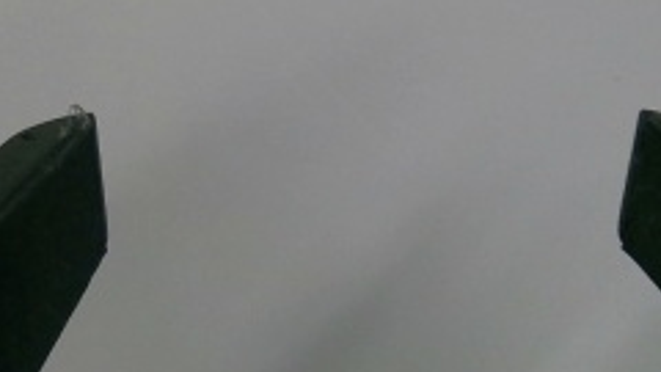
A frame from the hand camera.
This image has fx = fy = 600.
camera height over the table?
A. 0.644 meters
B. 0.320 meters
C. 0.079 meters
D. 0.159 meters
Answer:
D. 0.159 meters
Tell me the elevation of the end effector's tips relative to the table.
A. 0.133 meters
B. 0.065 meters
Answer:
B. 0.065 meters
